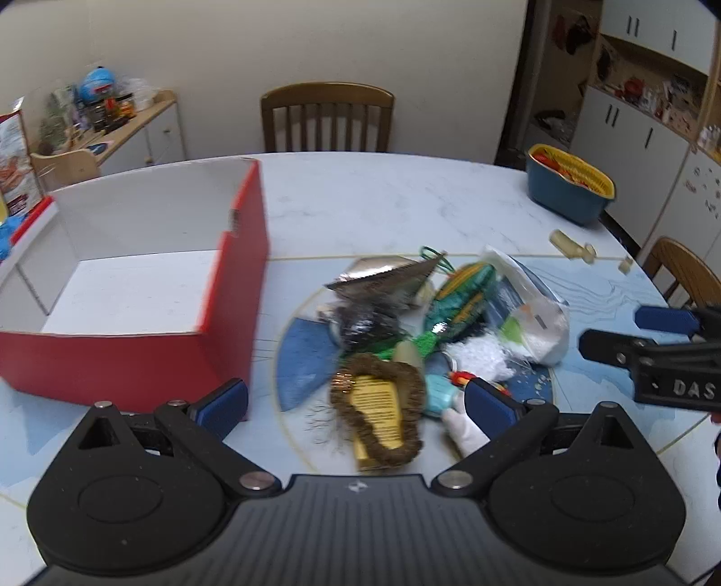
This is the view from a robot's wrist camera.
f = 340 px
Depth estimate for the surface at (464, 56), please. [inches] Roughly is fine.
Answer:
Roughly 38 in from the viewpoint.
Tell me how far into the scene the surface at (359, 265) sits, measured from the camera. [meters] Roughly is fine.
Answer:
I'd estimate 0.28 m.
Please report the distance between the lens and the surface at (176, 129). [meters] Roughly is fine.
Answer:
It's roughly 0.98 m from the lens.
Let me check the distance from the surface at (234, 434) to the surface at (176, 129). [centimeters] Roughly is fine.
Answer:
That's roughly 118 cm.
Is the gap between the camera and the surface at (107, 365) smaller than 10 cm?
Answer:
no
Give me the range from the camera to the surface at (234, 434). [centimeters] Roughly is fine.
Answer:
It's 22 cm away.
